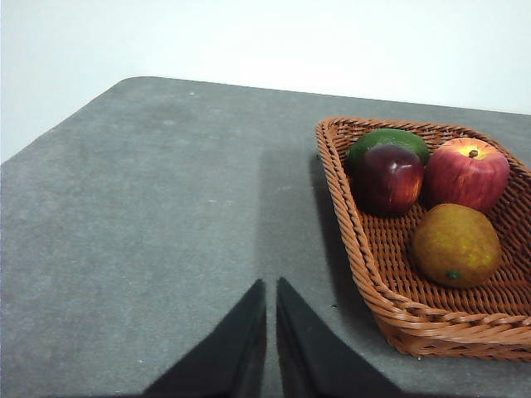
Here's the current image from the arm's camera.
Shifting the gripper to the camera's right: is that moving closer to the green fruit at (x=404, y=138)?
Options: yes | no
yes
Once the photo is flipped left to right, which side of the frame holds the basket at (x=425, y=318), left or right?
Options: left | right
left
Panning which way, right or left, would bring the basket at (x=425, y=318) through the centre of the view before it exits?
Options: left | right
right
